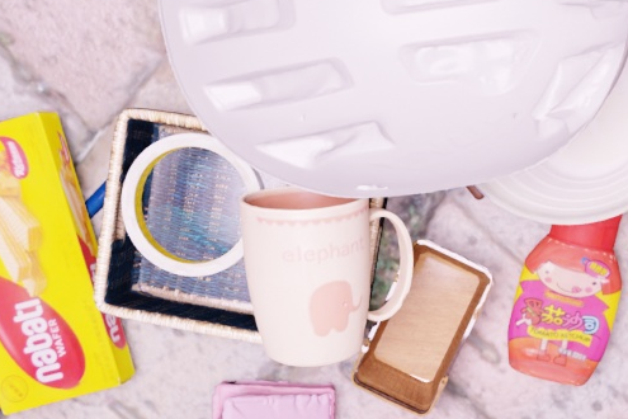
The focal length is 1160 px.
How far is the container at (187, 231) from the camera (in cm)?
81.8
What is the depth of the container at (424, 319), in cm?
82.5
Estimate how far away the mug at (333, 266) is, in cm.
74.8
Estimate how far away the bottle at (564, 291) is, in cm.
82.2
